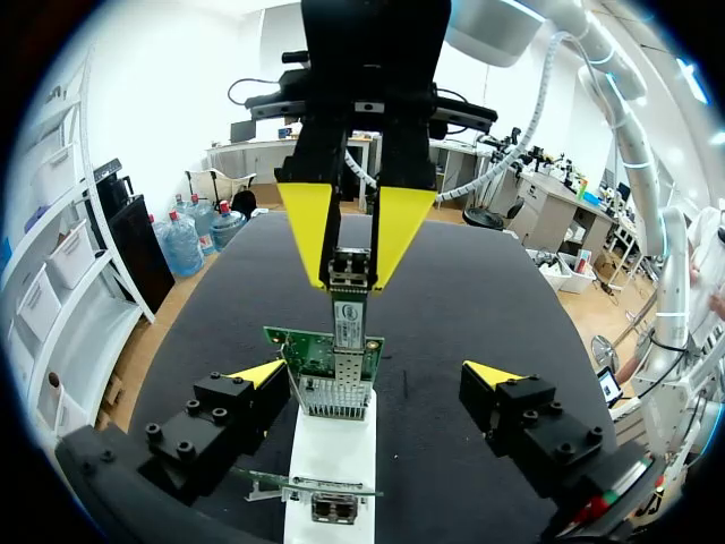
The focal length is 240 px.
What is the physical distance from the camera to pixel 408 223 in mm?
109

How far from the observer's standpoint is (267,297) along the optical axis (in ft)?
1.096

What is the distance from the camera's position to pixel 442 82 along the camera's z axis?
6.278 feet

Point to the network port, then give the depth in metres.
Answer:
(348, 365), 0.139 metres

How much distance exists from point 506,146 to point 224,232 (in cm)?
233.6

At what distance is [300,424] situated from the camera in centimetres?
19.4

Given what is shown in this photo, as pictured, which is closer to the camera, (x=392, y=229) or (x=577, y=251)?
(x=392, y=229)

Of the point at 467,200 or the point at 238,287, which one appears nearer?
the point at 238,287

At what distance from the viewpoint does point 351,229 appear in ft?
1.649

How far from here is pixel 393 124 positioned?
0.108m

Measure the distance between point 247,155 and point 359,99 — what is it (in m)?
3.249

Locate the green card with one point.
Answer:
[290, 342]

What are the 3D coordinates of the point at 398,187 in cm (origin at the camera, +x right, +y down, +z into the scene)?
(1.2, -4.3, 10.9)

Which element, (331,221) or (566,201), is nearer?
(331,221)

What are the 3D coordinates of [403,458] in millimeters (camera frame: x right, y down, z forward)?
(29, 178, 183)

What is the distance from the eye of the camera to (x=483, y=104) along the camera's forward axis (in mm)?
2011

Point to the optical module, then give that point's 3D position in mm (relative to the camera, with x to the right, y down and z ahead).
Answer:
[350, 321], at (-12, 22, 118)

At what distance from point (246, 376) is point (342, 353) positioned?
2.42 inches

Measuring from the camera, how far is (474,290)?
383 mm

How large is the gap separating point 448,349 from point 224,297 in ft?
1.110
